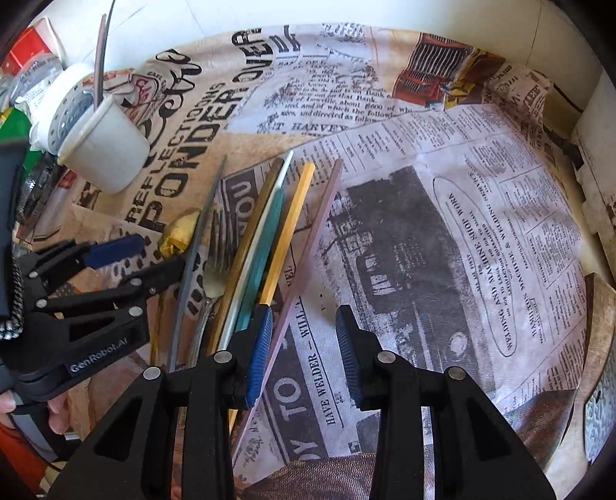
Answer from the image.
nearest pick (point (242, 108), point (156, 251)): point (156, 251)
true distance point (315, 52) to point (242, 108): 12.8 centimetres
depth reading for point (265, 416): 11.6 centimetres
point (164, 127) depth: 23.0 centimetres
3D dist point (373, 367) to point (164, 127): 31.9 centimetres
